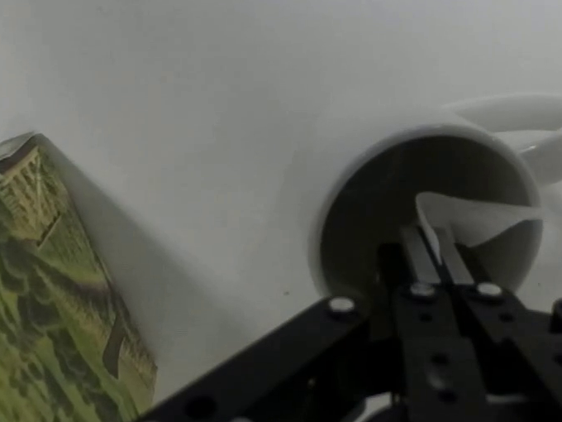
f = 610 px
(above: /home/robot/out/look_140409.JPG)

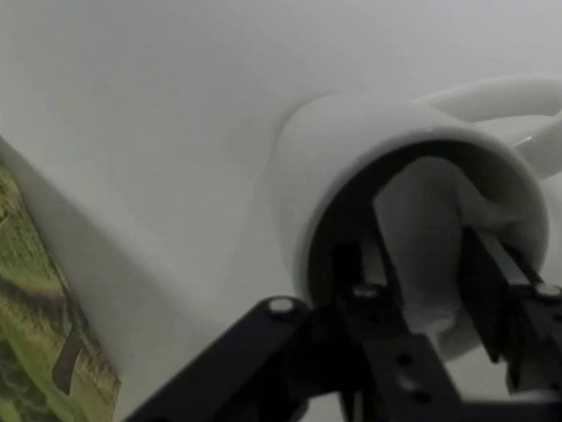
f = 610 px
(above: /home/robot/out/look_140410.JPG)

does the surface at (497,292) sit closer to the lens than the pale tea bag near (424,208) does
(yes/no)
Yes.
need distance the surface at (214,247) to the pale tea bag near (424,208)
Approximately 0.113 m.
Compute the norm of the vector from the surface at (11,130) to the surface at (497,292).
Approximately 0.192 m.
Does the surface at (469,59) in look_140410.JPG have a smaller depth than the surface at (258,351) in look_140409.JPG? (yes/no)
No.
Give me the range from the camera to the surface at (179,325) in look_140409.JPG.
Approximately 0.303 m.
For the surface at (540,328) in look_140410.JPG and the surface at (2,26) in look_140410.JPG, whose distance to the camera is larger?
The surface at (2,26) in look_140410.JPG.
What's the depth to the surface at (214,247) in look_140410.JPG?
Approximately 0.270 m.
